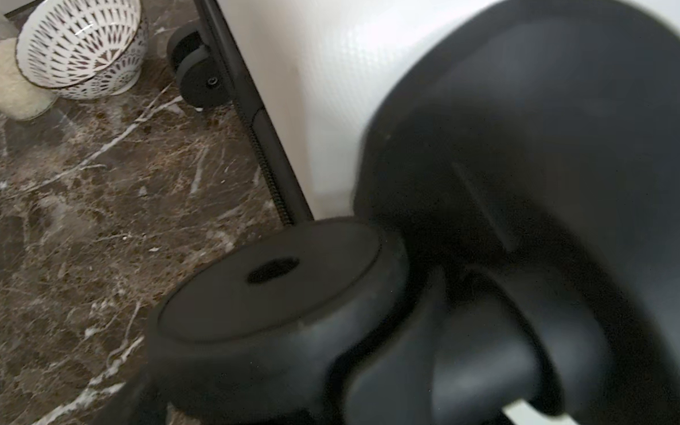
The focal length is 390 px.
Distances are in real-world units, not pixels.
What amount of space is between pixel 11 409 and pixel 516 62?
366 mm

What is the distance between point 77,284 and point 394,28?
0.320m

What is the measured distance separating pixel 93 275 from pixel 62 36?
21.3cm

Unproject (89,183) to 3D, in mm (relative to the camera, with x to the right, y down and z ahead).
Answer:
(-218, -23, 313)

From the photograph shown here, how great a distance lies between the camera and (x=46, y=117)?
1.102ft

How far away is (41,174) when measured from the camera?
31.9 cm

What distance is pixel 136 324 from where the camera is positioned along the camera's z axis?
0.279 meters

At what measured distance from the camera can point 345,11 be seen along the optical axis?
0.069 meters

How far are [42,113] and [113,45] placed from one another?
0.303ft

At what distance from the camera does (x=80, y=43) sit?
0.333 meters

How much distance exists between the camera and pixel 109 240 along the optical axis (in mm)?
298

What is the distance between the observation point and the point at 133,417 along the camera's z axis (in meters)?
0.077

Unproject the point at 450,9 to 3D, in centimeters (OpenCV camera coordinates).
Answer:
(1.9, -3.4, 6.7)

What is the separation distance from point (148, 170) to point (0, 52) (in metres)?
0.156

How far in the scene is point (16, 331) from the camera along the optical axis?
28.1 centimetres

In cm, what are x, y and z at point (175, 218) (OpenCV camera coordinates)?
(-13.3, 0.4, 30.0)

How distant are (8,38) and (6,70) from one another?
2.6 cm

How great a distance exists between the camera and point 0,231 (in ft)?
0.999
